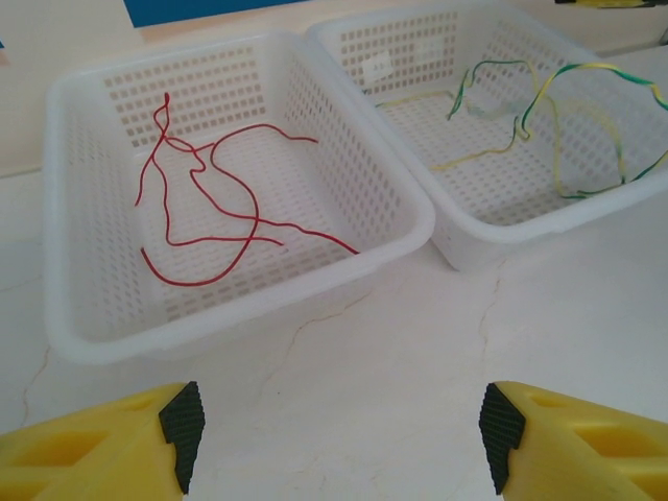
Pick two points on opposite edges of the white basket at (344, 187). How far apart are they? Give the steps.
True span: about 26.3 cm
Edges: (45, 234), (384, 143)
Span in pixels = sqrt((384 - 45)^2 + (234 - 143)^2) = 351 px
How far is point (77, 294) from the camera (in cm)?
26.7
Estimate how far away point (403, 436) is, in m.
0.301
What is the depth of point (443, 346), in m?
0.343
